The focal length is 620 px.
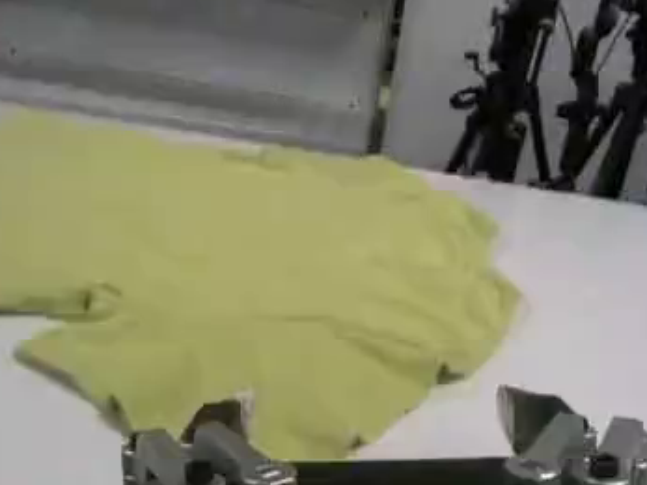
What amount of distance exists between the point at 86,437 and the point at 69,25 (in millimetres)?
1415

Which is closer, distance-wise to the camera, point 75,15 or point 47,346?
point 47,346

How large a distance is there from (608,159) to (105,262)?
1086 mm

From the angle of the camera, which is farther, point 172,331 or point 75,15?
point 75,15

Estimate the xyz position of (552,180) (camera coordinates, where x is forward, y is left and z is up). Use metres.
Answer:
(1.212, -0.460, 0.124)

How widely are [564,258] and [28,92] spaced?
1058 mm

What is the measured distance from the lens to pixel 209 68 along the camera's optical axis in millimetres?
1454

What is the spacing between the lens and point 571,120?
3.741 ft

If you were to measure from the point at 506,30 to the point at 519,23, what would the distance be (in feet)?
0.11

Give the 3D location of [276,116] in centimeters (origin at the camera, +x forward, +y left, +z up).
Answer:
(127.7, 9.1, 25.3)

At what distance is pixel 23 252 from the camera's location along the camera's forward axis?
0.40m

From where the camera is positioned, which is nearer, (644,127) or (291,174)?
(291,174)

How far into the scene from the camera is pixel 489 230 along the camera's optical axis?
551 millimetres

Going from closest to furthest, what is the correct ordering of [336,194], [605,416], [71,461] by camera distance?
[71,461] → [605,416] → [336,194]

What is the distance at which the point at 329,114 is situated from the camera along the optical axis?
4.454ft

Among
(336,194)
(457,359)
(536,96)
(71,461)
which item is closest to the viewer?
(71,461)

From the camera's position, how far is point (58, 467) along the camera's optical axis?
9.14 inches

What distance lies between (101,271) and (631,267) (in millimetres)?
426

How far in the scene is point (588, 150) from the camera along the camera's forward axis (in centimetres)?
119.3

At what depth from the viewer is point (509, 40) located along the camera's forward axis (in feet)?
3.79

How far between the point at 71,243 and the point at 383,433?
0.25 meters

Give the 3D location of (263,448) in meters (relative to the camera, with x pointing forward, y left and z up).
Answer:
(0.254, 0.024, -0.086)

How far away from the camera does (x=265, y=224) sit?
1.623 feet
